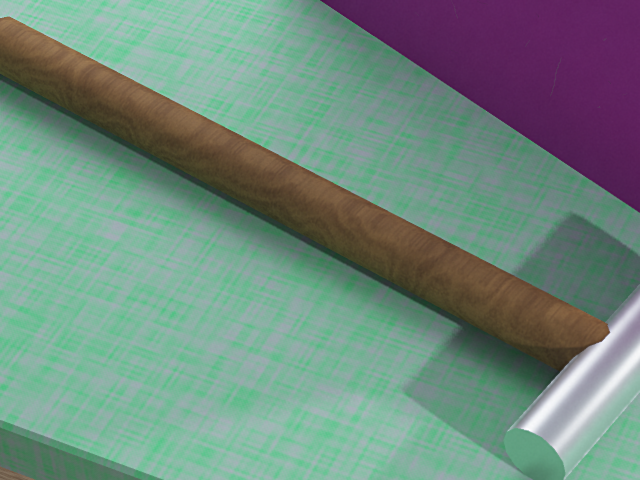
Along the viewing direction, how far away is the point at [263, 243] in centimetres? No need to be exact. Number only.
Answer:
87
the depth at the point at [607, 392] in centimetres? No need to be exact. Number only.
Answer:
78
What's the depth of the point at [139, 112] in this frame in centimetres? No need to be exact. Number only.
Answer:
89
whats closer to the camera the point at [420, 471] or the point at [138, 154]
Answer:
point at [420, 471]
How far away from the viewer does the point at [516, 309] sit in centimetres? No need to be exact. Number only.
Answer:
81
Estimate depth: the point at [370, 211]. Measure in centimetres. No need to be exact. Number only.
Answer:
84
how far away is the point at [263, 243] from the point at [139, 112]
Measure in centimetres. No need to be exact. Number only.
Answer:
8
Any idea how far the point at [370, 211] is from the point at [138, 154] in centimetres? No need to be exact. Number only.
Answer:
12
